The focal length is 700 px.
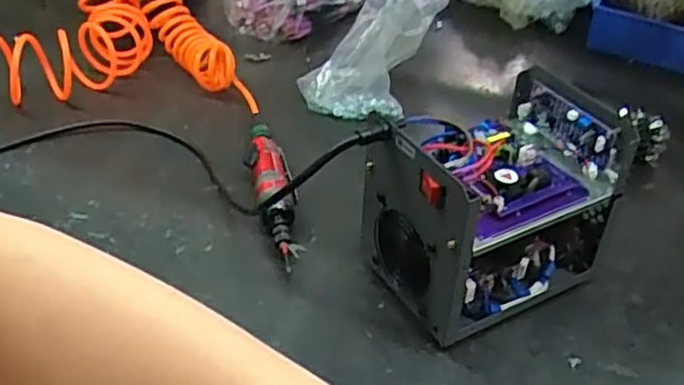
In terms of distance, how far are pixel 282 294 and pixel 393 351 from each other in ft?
0.434

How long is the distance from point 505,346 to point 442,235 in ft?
0.504

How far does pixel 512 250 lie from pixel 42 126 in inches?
25.17

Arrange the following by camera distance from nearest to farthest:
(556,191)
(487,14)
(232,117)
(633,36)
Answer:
(556,191)
(232,117)
(633,36)
(487,14)

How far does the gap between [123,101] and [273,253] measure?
430mm

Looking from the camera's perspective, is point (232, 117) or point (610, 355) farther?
point (232, 117)

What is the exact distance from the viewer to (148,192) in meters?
0.878

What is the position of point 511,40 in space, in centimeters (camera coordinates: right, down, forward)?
(30.4, -27.2, 125.1)

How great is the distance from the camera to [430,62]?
1201 mm

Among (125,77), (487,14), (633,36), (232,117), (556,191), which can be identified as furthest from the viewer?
(487,14)

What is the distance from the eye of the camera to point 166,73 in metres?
1.088

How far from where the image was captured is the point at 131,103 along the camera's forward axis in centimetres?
103.4

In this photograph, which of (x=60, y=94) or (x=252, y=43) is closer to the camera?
(x=60, y=94)

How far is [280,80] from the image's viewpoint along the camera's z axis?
113.4 cm

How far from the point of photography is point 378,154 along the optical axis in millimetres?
650

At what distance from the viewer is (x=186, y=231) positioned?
2.640 ft

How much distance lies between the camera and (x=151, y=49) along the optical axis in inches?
44.17

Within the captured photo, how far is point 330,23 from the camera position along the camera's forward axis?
1259mm

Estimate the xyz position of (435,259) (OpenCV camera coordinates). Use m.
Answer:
(0.084, 0.060, 0.628)

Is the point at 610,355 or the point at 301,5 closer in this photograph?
the point at 610,355

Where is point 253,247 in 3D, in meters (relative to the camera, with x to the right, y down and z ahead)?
(-0.099, 0.061, 0.777)

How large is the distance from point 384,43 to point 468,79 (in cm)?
17.8

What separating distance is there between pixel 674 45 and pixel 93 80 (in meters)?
0.931
